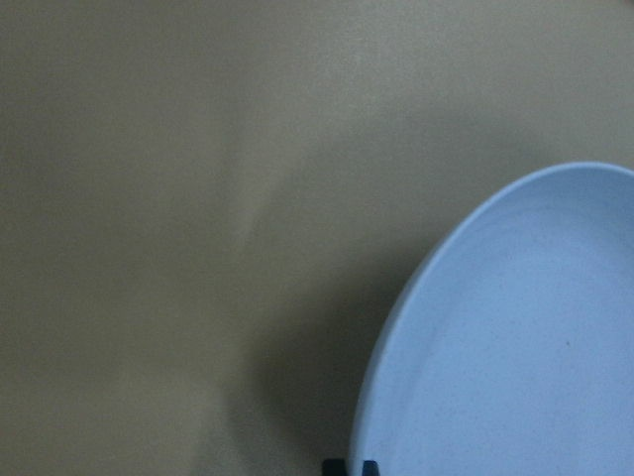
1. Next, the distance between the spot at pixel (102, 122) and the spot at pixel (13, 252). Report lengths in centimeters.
About 5.6 cm.
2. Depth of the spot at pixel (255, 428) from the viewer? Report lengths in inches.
About 7.5 in.
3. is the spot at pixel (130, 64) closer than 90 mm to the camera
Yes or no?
No.
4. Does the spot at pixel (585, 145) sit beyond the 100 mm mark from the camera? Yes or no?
Yes.
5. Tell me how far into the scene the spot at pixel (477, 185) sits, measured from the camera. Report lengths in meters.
About 0.233 m.
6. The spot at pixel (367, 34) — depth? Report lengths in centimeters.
About 21.2 cm.
